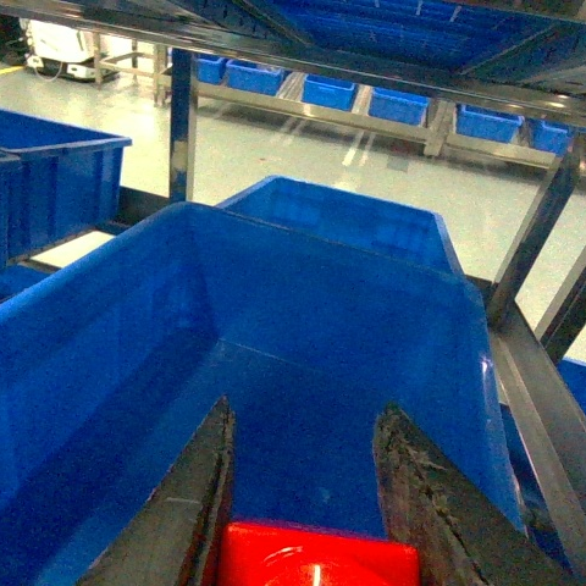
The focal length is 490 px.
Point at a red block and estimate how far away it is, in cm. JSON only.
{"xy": [319, 556], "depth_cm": 6.8}
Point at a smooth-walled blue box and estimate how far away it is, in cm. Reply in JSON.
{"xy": [106, 391], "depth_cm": 47.9}
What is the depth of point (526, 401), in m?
0.704
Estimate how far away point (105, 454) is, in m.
0.431
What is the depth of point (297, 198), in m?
0.949
